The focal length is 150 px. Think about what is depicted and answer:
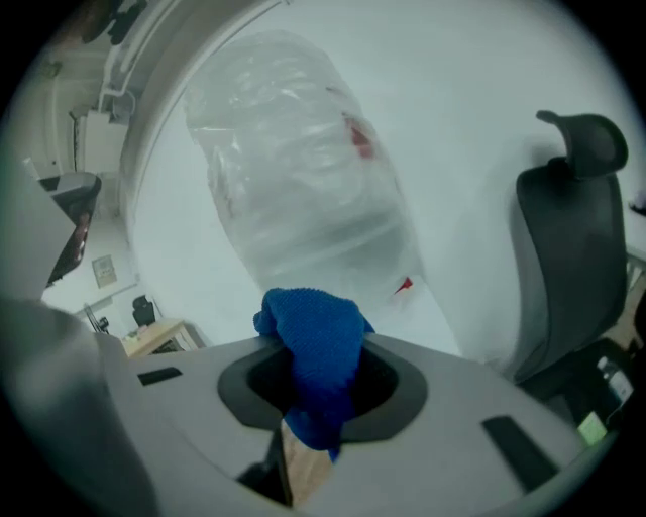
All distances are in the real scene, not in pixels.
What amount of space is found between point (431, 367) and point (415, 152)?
1.226 feet

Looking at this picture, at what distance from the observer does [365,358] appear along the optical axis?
2.94 inches

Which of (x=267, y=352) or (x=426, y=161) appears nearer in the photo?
(x=267, y=352)

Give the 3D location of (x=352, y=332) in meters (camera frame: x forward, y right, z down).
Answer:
(0.076, 0.016, 0.042)

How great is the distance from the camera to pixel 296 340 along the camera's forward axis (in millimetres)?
73

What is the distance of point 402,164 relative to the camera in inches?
10.95

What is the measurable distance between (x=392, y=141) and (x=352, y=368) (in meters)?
0.390

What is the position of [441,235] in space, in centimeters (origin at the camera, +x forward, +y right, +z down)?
(28.7, 26.4, -4.2)

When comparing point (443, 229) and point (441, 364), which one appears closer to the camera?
point (441, 364)

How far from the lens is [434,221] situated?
28.5 centimetres

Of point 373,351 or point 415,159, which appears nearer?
point 373,351

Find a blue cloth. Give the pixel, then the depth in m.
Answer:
(312,338), 0.072 m

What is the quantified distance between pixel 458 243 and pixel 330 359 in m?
0.378

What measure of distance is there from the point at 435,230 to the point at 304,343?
35.2 centimetres

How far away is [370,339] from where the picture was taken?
84mm

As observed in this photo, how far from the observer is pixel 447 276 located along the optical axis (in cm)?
30.4

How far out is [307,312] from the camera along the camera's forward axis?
0.079m

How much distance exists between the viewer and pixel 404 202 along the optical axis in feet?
0.971
